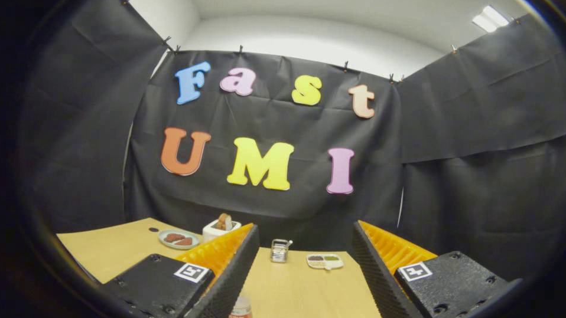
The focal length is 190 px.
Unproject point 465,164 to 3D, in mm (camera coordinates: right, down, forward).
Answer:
(823, 41, 586)

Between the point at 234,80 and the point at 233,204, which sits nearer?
the point at 233,204

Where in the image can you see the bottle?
[241,311]

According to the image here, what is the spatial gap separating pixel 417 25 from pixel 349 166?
7.270 feet

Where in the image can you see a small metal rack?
(279, 251)

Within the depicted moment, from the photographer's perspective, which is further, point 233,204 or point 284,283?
point 233,204

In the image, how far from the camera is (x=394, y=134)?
111.1cm

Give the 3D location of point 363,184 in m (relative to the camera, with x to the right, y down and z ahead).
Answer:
(0.468, 0.181, 1.066)

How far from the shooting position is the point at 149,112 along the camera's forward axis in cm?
117.3

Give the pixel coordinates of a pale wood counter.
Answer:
[299, 303]

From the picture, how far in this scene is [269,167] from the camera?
3.617 ft

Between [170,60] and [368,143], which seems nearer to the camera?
[368,143]

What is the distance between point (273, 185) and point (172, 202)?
25.91 inches

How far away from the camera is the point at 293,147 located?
1134 millimetres

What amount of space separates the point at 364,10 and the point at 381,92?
56.04 inches

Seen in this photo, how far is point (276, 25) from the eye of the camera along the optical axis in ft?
5.361

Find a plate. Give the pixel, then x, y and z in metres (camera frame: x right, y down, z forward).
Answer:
(178, 239), at (-0.509, 0.440, 0.754)

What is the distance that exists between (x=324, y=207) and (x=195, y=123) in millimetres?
1016

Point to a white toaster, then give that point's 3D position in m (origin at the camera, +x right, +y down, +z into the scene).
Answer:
(220, 228), at (-0.268, 0.335, 0.740)

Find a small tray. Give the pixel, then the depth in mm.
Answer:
(325, 261), 717 mm

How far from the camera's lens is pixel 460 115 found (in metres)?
0.636

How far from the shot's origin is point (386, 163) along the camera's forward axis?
3.515 feet

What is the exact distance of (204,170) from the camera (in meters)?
1.105
